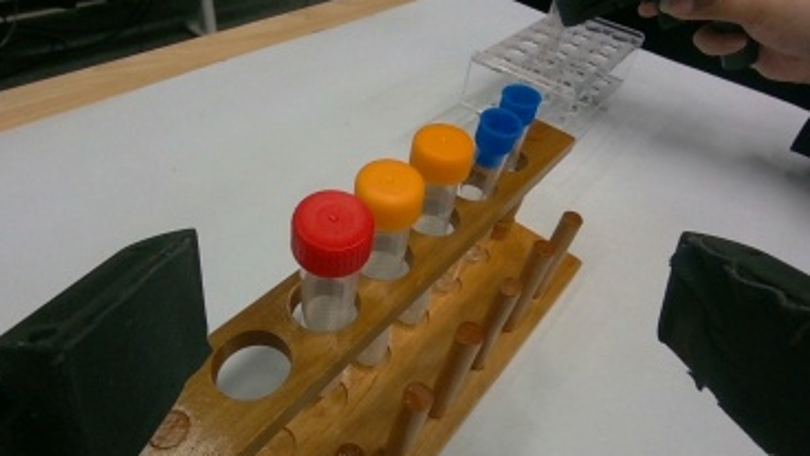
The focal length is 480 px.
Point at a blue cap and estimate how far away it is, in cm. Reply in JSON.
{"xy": [498, 131], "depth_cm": 18.6}
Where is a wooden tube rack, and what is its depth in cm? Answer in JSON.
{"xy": [234, 446], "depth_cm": 12.3}
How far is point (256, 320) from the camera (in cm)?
14.8
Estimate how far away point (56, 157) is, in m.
0.323
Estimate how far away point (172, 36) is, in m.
1.781
